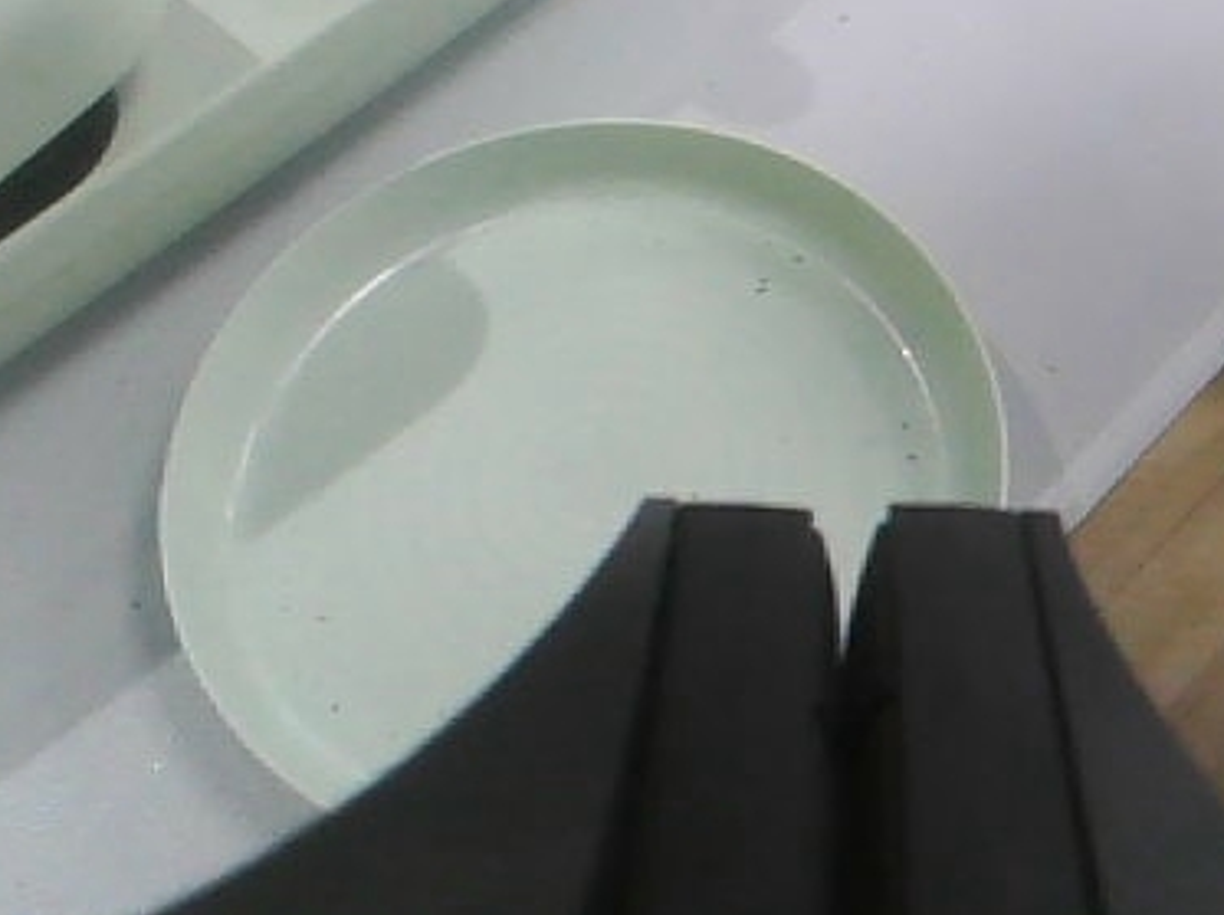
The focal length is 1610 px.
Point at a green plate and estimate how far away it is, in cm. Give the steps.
Location: (562, 326)
Opposite edges: (166, 566), (930, 266)
Size in pixels = sqrt((930 - 166)^2 + (566 - 266)^2) = 821 px
True size ≈ 18.2 cm
Distance = focal length * true size / size in pixels = 1610 * 18.2 / 821 = 35.7 cm
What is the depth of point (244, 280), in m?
0.405
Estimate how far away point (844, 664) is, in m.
0.105
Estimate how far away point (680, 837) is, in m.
0.079
